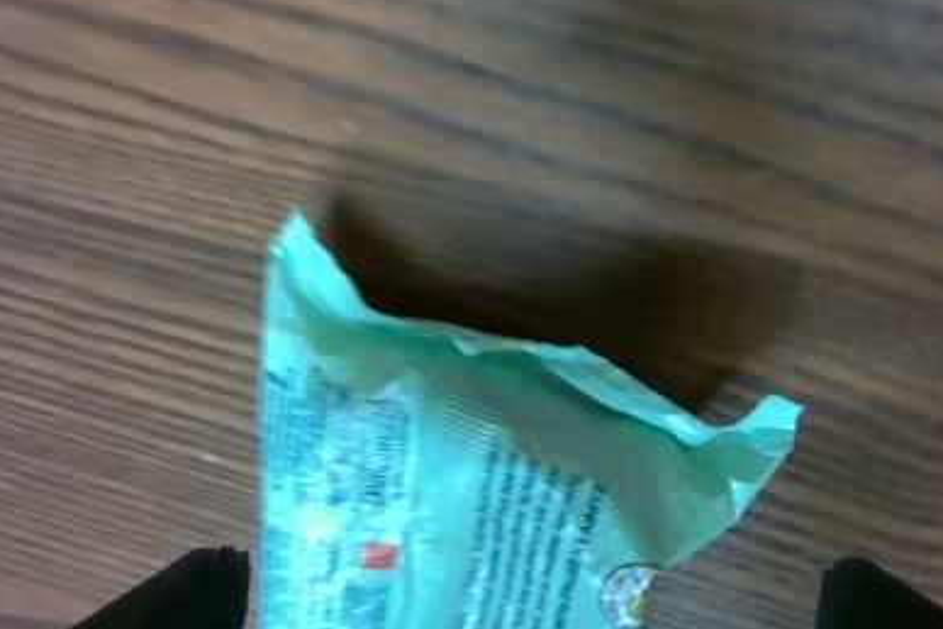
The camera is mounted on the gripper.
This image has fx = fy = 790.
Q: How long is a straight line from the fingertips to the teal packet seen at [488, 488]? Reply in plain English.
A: The teal packet seen at [488, 488] sits 22 millimeters from the gripper's fingertips.
